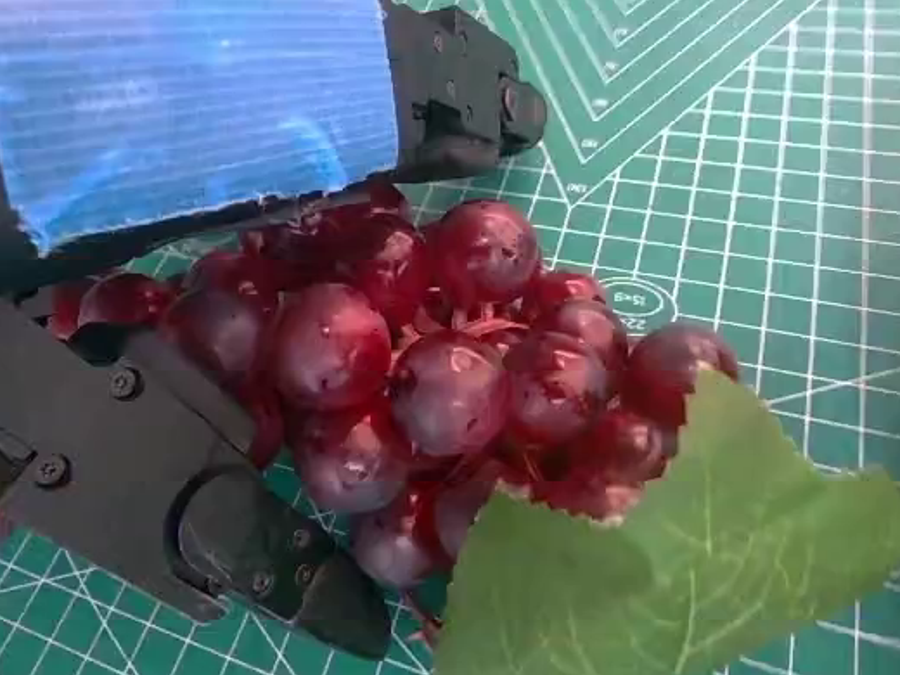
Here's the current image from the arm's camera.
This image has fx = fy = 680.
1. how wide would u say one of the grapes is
About 1.8 cm.
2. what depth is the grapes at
About 10.8 cm.
